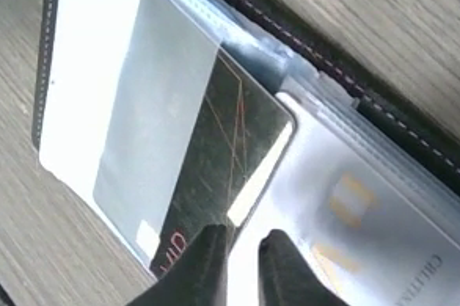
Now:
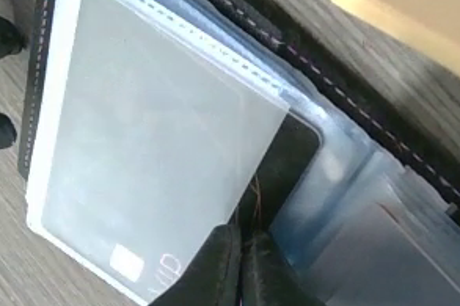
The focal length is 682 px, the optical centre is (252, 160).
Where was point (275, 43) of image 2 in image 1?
out of view
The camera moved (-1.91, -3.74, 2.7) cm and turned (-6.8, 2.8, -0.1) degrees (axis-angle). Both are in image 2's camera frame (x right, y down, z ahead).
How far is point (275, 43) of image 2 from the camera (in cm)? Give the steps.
In image 1: out of view, so can't triangulate
Depth ≈ 12.2 cm
